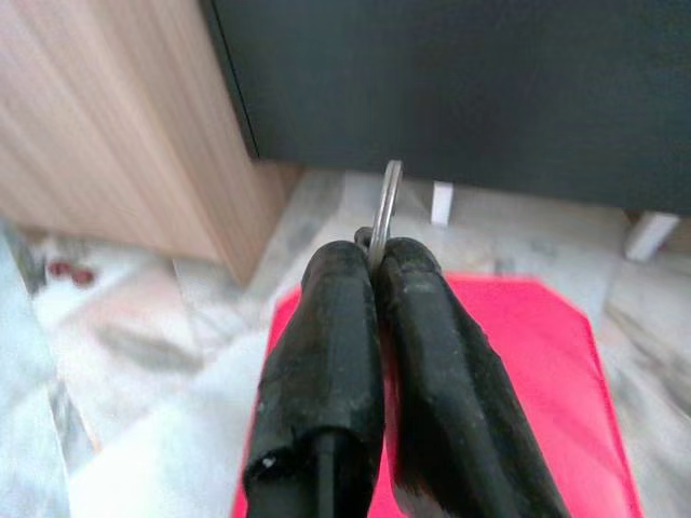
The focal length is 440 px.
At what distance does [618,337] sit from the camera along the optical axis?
80.9cm

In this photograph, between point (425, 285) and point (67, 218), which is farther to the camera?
point (67, 218)

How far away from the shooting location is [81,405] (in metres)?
0.82

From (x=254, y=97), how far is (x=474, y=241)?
0.54m

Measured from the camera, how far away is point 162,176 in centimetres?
68.5

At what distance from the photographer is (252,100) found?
729mm

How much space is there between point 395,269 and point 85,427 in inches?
35.91

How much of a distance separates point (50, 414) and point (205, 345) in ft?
0.99

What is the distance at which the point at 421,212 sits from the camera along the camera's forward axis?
1.01 metres

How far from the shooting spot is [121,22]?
507 millimetres

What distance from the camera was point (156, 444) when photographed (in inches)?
30.14

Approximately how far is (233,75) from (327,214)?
1.370 ft

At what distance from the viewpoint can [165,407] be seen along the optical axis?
2.634 ft

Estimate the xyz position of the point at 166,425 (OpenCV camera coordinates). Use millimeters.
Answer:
(-314, 300, 783)

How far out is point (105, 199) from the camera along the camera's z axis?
793mm

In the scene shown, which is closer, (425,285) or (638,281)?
(425,285)

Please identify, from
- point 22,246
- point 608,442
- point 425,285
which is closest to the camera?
point 425,285

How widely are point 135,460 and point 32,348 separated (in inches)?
14.10

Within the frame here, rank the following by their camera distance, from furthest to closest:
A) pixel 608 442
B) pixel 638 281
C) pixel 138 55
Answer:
pixel 638 281, pixel 138 55, pixel 608 442

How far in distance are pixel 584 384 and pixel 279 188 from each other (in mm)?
787

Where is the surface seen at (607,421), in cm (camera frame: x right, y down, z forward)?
(18.5, 11.4, 30.4)

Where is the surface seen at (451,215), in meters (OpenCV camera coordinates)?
(0.250, -0.097, 1.003)
